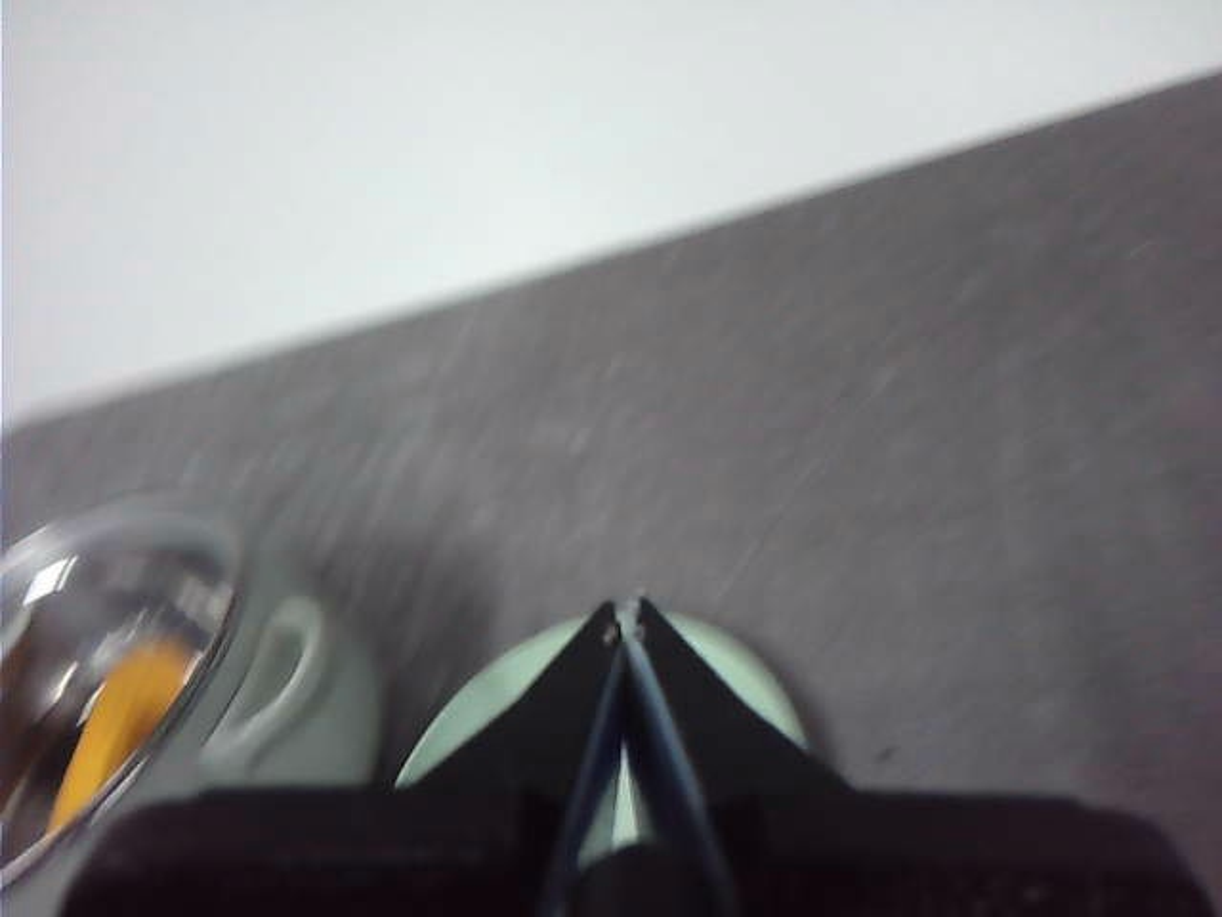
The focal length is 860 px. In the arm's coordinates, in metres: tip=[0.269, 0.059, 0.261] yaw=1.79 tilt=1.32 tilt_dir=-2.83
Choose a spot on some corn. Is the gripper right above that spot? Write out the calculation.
Corn: at (115, 717)
Spot straight below the gripper: below the picture
Offset right in the picture ~ -0.323 m
Offset up in the picture ~ 0.175 m
Picture right, in the arm's axes = (cos(yaw), sin(yaw)) = (cos(1.79), sin(1.79)) = (-0.217, 0.976)
Picture up, in the arm's axes = (-sin(yaw), cos(yaw)) = (-0.976, -0.217)
Move = offset right * picture right + offset up * picture up = -0.323 * (-0.217, 0.976) + 0.175 * (-0.976, -0.217) = (-0.101, -0.353) m
New position = tip + move = (0.269, 0.059) + (-0.101, -0.353) = (0.168, -0.294) m
Distance to move = sqrt((-0.101)**2 + (-0.353)**2) = 0.367 m
Lined up (within 0.02 m)? 0.367 >= 0.02, so no
